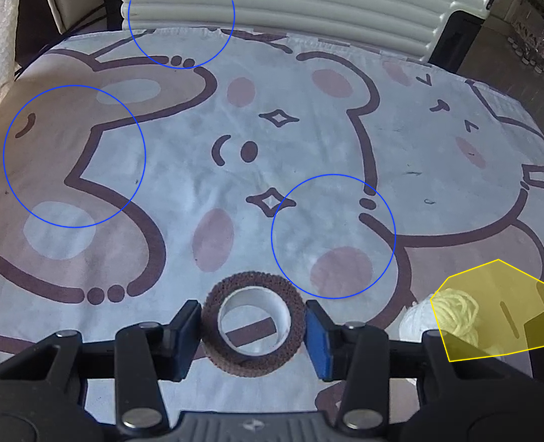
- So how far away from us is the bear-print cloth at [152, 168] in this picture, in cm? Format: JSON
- {"value_cm": 29.5}
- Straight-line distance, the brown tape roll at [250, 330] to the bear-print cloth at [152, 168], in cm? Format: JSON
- {"value_cm": 15.5}
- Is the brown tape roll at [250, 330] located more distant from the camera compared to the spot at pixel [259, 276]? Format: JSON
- {"value": true}
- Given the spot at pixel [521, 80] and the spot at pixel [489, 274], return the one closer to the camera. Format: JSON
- {"value": "spot at pixel [489, 274]"}
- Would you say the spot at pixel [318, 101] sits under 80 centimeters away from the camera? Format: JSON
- {"value": true}
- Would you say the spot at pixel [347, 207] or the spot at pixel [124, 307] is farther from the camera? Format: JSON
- {"value": "spot at pixel [347, 207]"}
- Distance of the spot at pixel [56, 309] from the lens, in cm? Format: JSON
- {"value_cm": 21.8}
